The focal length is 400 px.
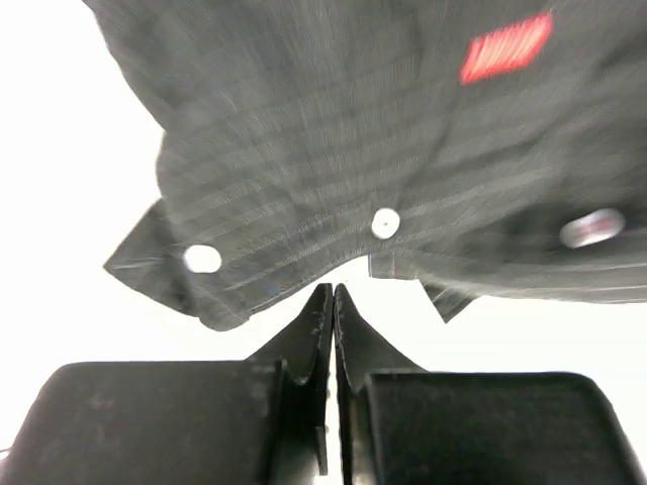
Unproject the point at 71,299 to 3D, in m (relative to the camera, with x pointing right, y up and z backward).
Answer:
(-0.130, -0.029, -0.197)

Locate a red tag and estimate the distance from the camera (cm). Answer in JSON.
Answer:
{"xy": [505, 47], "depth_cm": 16.2}

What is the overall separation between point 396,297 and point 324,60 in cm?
14.2

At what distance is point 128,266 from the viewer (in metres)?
0.182

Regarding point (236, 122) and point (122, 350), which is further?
point (122, 350)

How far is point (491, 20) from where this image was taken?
15.8cm

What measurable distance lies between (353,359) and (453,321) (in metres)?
0.203

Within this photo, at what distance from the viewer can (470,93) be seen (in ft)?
0.566

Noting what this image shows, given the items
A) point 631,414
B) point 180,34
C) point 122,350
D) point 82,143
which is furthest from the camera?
point 631,414

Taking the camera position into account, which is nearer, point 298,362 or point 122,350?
point 298,362

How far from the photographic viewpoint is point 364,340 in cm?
9.2

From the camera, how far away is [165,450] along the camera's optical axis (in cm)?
3.0

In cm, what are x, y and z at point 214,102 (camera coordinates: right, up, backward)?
(-4.8, 5.9, -16.6)

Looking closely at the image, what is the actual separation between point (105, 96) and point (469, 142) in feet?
0.545

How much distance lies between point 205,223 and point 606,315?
305 millimetres

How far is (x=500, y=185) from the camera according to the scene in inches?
7.46

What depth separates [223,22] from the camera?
0.503 ft

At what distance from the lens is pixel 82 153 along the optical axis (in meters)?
0.179
